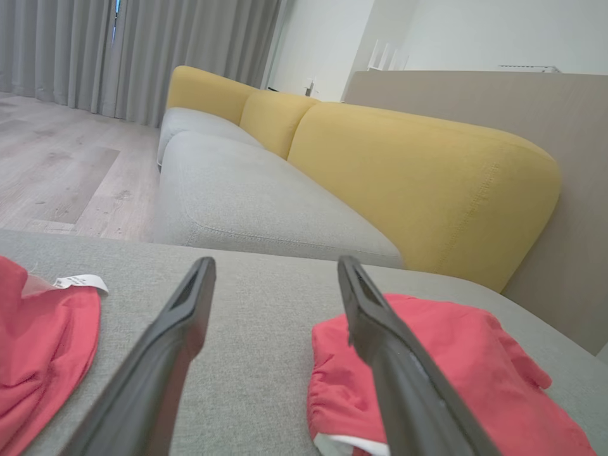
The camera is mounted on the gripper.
Find the distance between the beige panel wall at <596, 177> and the camera. Round it. 79 cm
Find the distance between point <282, 231> and the camera. Round it. 63 cm
Find the distance between point <544, 19> and the camera. Round it. 122 cm
Find the distance between point <458, 94> and the camera. Round it. 119 cm
Find the distance between point <111, 303> and the camera. Round it. 23 cm
Find the distance between point <230, 98> and the camera. Round it. 253 cm
What depth would a depth sensor at the camera report for point <26, 206>? Round it. 98 cm
Quick one: depth of point <258, 54>? Round it. 329 cm
